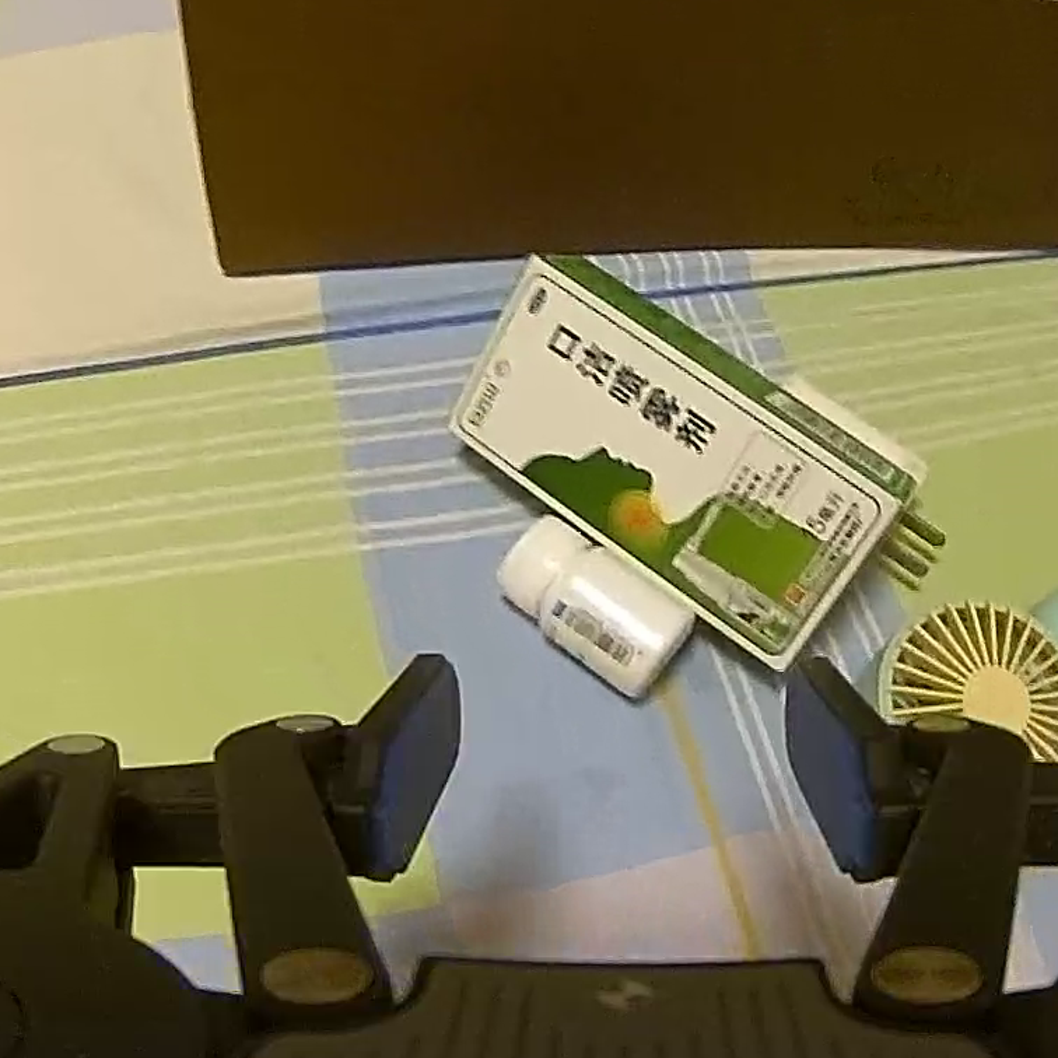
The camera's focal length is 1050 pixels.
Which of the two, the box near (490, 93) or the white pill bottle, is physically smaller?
The white pill bottle.
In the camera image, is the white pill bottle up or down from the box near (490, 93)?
Down.
